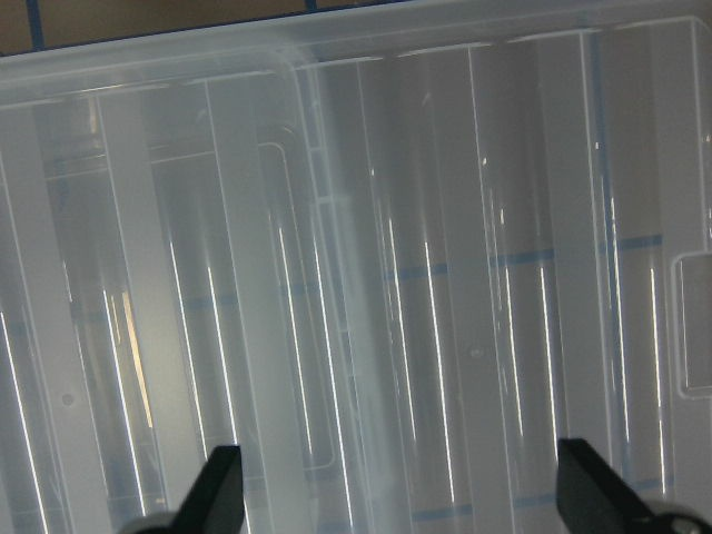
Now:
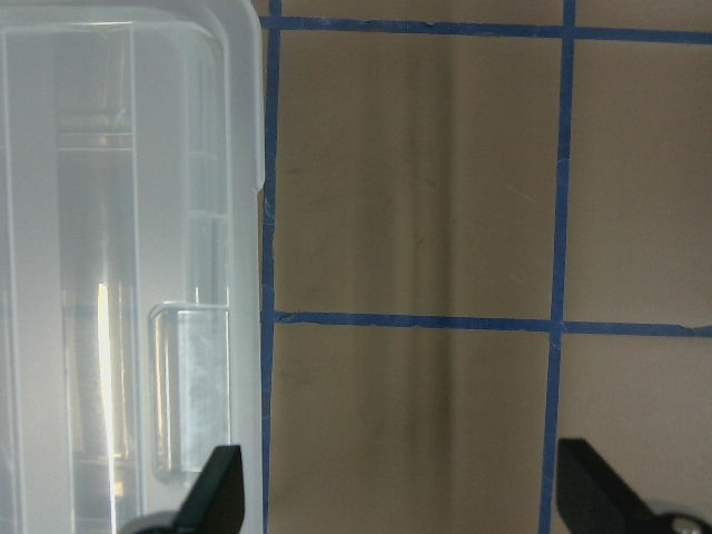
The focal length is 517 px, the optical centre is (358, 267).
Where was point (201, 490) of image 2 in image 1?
on the gripper
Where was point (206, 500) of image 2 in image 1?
on the gripper
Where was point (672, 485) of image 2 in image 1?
out of view
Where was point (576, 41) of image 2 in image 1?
out of view
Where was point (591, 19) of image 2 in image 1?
out of view
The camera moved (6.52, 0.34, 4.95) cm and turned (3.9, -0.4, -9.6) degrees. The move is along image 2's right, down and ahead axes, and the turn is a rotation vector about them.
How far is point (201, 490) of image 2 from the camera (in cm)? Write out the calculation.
In image 1: it moves with the camera, so can't triangulate
Estimated depth ≈ 12.0 cm
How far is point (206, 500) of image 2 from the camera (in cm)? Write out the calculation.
In image 1: it moves with the camera, so can't triangulate
Estimated depth ≈ 11.6 cm
